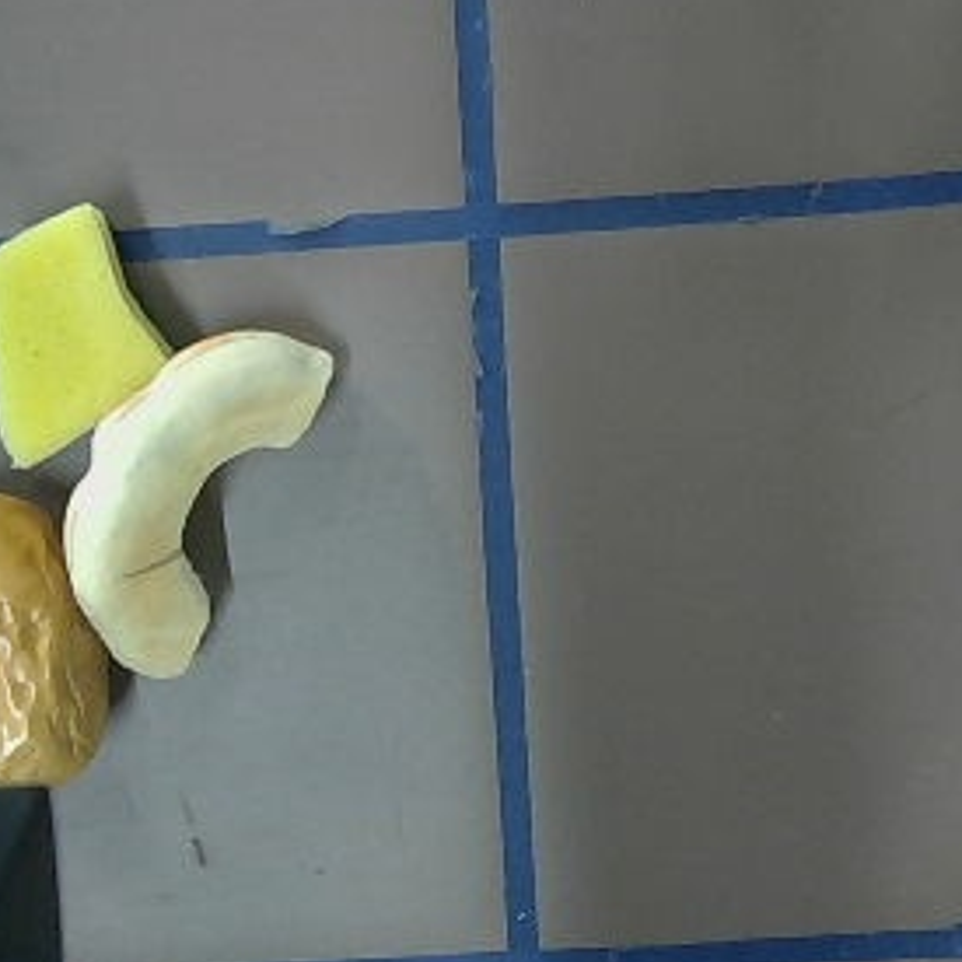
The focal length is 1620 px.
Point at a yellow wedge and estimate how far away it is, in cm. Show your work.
Position in the image: (71, 327)
Opposite edges: (11, 244), (100, 422)
Size in pixels = sqrt((100 - 11)^2 + (422 - 244)^2) = 199 px
True size: about 6.0 cm
Depth = focal length * true size / size in pixels = 1620 * 6.0 / 199 = 48.8 cm
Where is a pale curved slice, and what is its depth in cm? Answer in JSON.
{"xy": [176, 494], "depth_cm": 47.5}
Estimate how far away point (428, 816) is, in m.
0.504
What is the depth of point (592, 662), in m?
0.500
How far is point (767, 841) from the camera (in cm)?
50.0
